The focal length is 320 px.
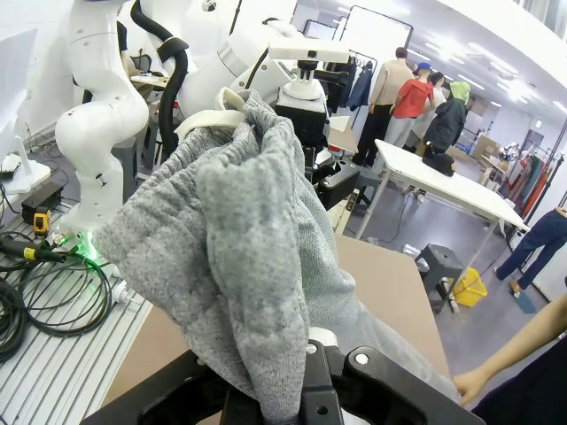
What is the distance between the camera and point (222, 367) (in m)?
0.077

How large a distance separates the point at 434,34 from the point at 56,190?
5.910 metres

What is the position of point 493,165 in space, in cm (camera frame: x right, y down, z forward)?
(365.4, -98.1, 470.5)

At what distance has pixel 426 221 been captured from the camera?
132.42 inches

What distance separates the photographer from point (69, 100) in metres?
2.812

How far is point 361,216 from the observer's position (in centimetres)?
298.4

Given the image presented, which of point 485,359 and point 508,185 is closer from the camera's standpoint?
point 485,359

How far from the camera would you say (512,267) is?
2.655 m

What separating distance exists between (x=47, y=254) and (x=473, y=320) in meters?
2.648

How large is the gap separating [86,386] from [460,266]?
83.78 inches

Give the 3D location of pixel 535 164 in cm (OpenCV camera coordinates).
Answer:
(362.1, -82.4, 356.1)

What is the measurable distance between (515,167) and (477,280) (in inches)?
113.30

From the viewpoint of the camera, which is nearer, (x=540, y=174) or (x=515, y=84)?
(x=540, y=174)

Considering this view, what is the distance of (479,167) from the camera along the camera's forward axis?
5.276m

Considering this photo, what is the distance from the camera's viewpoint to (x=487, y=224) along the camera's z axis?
13.259ft

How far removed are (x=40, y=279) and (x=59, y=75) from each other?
2994mm

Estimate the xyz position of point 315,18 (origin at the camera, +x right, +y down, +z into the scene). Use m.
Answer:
(0.763, -4.913, 6.654)

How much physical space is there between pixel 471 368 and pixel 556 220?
5.418 ft

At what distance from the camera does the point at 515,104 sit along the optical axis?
15.446 ft

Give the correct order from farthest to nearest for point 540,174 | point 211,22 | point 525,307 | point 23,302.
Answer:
point 540,174 > point 525,307 > point 211,22 > point 23,302

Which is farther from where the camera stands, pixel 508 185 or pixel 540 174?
pixel 508 185

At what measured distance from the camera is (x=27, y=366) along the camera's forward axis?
423 millimetres

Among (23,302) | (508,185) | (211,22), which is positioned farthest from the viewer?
(508,185)
